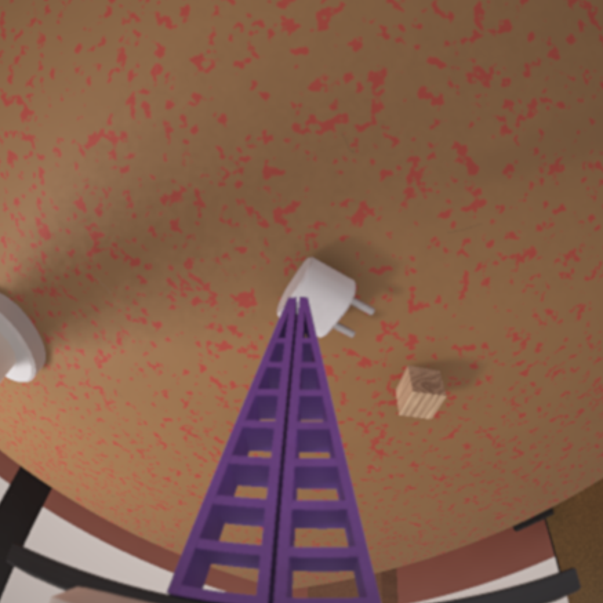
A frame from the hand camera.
Between the cube at 420,392 and the plug at 324,295, the one closer to the camera is the plug.
Looking through the camera, the point at 36,421 is about 351 mm away.
The point at 268,202 lies at roughly 188 mm from the camera.
